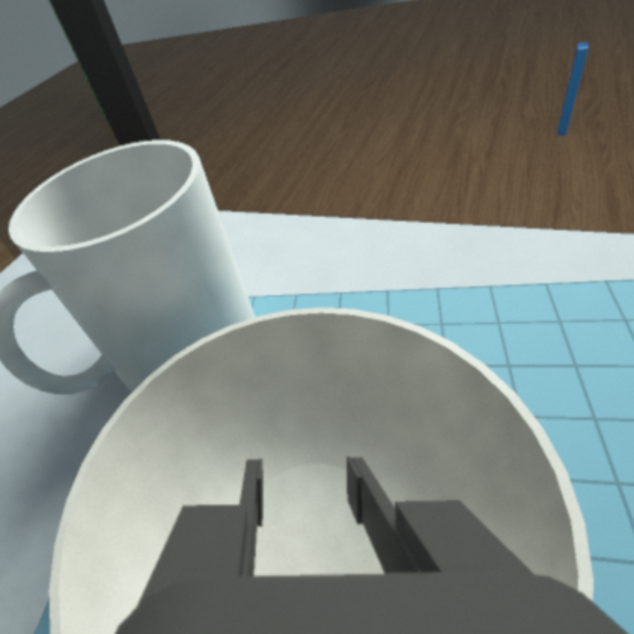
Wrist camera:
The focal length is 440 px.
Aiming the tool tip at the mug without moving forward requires 7.0 cm left and 7.1 cm up.
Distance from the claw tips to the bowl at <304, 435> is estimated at 6.2 cm.
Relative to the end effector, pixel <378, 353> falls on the right.
